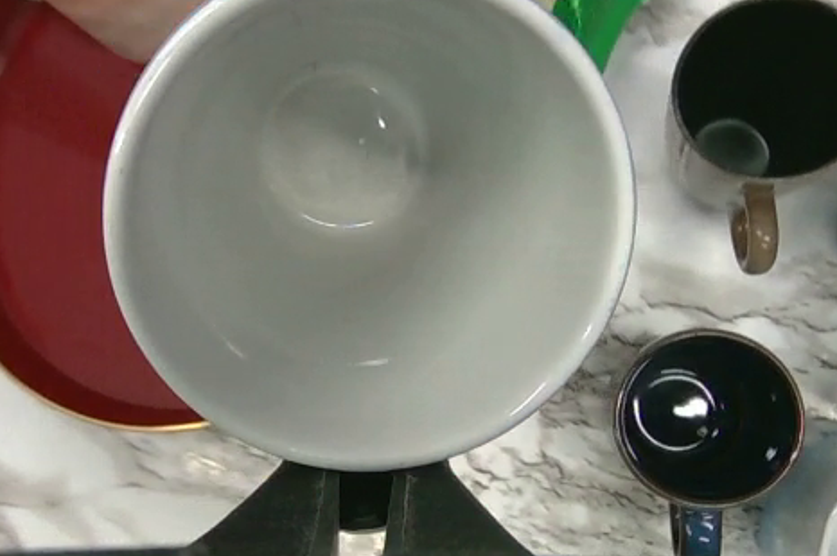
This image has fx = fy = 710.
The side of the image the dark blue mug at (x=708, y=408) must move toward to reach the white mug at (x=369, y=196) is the left.
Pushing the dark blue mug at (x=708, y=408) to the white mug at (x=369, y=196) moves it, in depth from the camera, closer
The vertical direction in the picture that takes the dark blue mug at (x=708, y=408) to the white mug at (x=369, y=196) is up.
